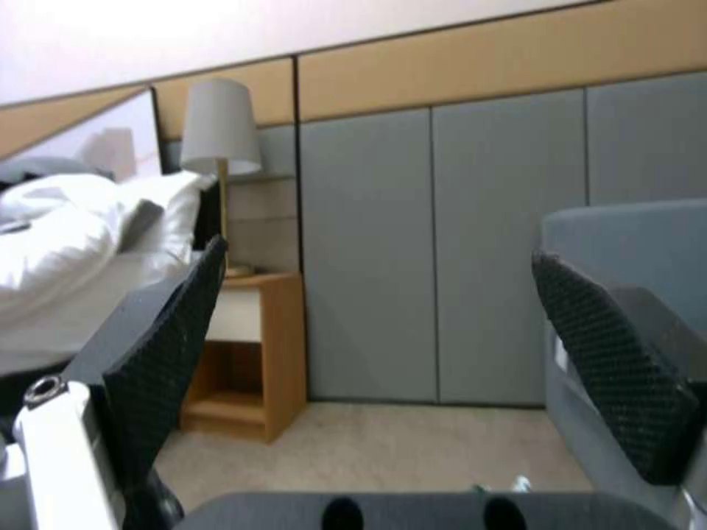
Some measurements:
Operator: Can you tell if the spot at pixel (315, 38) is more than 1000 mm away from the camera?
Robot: yes
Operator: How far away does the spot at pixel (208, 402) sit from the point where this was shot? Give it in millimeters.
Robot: roughly 1387 mm
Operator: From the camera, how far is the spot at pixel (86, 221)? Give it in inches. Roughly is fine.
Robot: roughly 40 in
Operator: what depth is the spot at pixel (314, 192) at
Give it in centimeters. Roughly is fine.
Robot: roughly 153 cm
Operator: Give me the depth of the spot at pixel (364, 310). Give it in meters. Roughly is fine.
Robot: roughly 1.51 m
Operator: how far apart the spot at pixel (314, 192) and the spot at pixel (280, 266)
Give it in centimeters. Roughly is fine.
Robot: roughly 29 cm
